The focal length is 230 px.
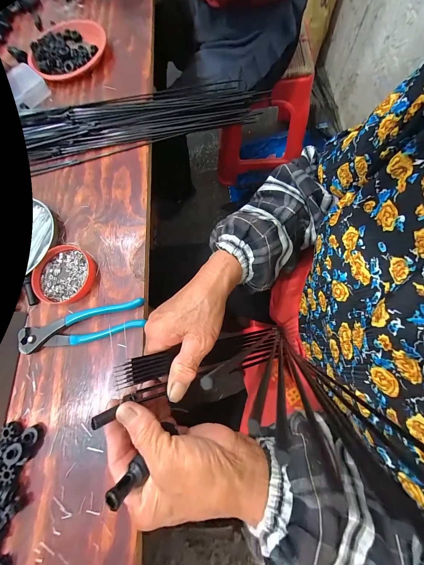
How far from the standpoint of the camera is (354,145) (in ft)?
0.674

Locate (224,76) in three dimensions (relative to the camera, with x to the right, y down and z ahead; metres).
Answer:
(0.033, -0.563, 0.566)

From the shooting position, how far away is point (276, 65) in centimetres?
56.2

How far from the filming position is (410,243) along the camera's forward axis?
0.503ft

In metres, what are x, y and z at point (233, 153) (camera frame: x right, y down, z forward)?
(0.109, -0.674, 1.115)

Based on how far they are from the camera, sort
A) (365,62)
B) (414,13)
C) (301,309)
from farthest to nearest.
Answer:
1. (365,62)
2. (414,13)
3. (301,309)

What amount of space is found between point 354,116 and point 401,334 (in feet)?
4.746

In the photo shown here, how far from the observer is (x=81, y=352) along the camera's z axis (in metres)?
0.305

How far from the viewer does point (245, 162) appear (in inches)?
39.91

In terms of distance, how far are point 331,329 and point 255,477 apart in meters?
0.139

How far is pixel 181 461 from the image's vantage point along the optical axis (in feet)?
0.591

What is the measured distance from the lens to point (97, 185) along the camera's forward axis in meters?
0.350

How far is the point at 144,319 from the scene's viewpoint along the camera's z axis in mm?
297

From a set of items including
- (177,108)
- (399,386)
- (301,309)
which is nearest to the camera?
(399,386)

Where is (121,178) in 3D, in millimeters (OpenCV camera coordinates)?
(-146, -170, 349)

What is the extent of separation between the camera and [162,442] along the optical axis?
0.190 m

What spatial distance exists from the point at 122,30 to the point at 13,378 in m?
0.645

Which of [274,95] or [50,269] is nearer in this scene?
[50,269]

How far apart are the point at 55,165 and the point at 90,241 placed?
6.48 inches

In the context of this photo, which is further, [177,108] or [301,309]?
[177,108]

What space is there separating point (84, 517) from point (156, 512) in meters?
0.153

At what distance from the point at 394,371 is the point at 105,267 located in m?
0.330

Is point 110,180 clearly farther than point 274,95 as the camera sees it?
No
